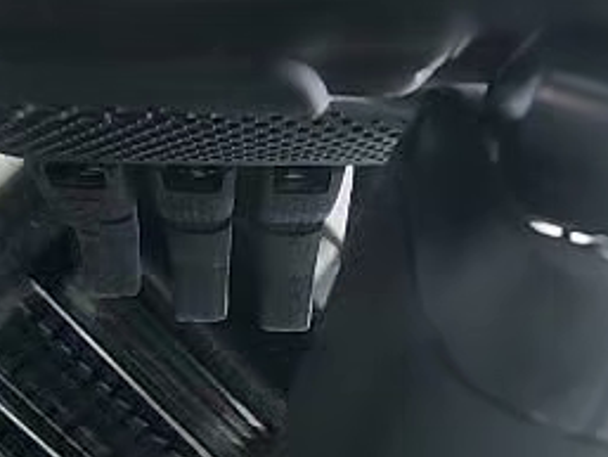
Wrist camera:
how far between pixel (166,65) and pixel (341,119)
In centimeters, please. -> 3.0 centimeters.
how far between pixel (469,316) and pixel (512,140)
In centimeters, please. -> 1.5 centimeters.
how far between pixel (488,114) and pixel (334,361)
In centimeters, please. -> 2.8 centimeters.
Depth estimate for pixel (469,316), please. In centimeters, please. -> 6.1 centimeters.
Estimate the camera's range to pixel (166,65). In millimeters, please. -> 62 millimeters.
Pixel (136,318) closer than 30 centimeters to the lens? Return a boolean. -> False
